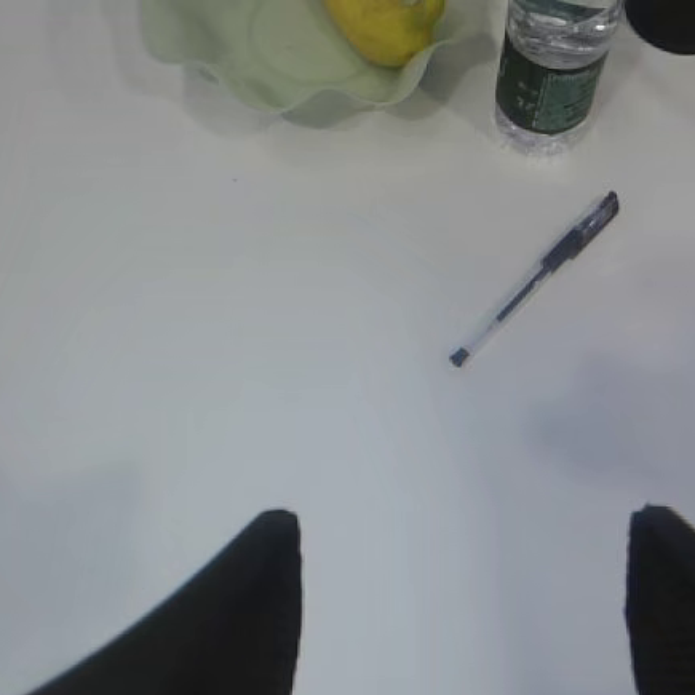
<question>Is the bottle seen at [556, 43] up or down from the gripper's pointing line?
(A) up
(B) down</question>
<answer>(A) up</answer>
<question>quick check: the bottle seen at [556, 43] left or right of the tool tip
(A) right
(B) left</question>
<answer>(A) right</answer>
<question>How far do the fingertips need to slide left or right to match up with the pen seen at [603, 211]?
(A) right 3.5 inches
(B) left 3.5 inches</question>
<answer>(A) right 3.5 inches</answer>
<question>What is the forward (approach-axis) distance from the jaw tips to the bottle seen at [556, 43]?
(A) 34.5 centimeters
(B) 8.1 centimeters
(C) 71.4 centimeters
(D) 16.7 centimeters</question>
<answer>(A) 34.5 centimeters</answer>
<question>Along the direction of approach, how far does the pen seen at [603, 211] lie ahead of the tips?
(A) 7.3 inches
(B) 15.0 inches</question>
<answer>(B) 15.0 inches</answer>
